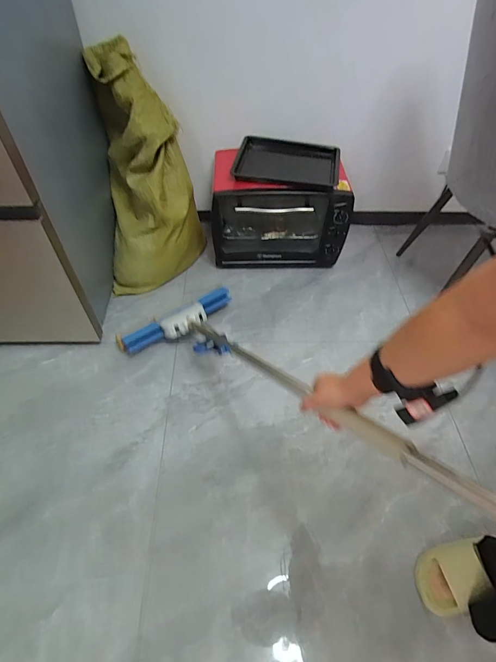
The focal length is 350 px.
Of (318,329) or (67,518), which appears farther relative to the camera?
(318,329)

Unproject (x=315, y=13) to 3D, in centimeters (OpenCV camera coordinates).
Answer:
(12.5, -58.9, 65.7)

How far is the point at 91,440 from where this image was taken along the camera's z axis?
0.908 meters

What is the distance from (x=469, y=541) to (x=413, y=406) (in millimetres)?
547

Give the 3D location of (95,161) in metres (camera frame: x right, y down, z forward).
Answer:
(-0.477, -0.531, 1.109)

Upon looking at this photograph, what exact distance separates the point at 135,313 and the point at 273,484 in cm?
68.6

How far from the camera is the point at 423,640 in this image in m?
0.682

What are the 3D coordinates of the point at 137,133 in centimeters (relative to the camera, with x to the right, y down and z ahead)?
(-30.1, -53.8, 96.5)

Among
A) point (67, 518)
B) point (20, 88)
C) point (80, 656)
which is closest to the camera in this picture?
point (80, 656)

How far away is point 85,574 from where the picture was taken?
737mm

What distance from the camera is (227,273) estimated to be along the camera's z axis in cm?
131.0

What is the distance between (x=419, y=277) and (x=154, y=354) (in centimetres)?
98.3

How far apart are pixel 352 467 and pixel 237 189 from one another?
84.4 cm

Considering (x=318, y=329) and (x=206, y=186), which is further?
(x=206, y=186)

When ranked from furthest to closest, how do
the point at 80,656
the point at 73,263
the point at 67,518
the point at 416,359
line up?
the point at 73,263
the point at 67,518
the point at 80,656
the point at 416,359

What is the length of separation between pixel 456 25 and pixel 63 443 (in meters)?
1.488

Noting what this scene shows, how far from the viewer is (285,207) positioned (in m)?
1.099

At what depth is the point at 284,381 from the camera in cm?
69.4

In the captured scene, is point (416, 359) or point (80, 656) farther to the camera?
point (80, 656)

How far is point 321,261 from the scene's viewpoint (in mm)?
1261

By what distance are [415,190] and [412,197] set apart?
3.2 centimetres

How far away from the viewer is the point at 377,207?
56.70 inches

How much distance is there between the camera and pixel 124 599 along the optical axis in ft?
2.342
